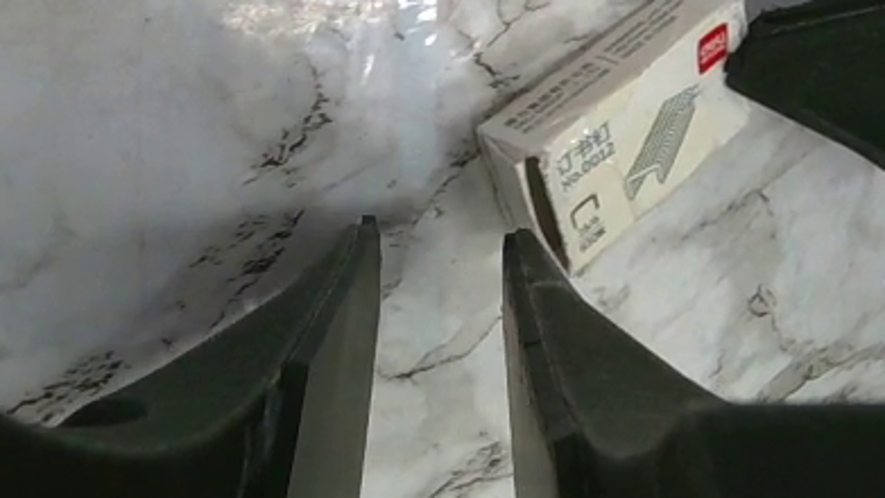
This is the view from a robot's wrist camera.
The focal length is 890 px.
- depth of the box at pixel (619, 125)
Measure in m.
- Estimated at 0.158 metres.
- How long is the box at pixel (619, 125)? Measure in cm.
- Looks like 6.1 centimetres.
